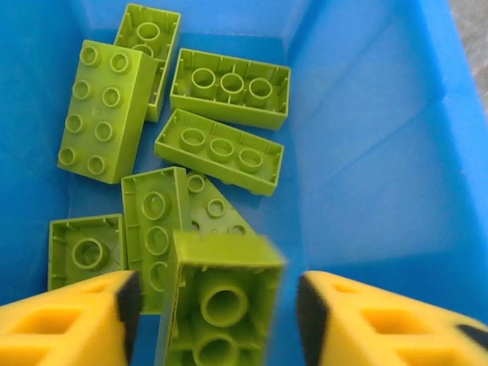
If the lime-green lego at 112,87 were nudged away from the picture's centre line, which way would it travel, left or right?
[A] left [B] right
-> [A]
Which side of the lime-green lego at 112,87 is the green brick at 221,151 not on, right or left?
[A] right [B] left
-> [B]
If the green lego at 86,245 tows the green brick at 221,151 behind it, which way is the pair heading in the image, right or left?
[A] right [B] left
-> [B]
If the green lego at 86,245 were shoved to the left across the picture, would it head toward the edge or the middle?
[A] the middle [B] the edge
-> [B]
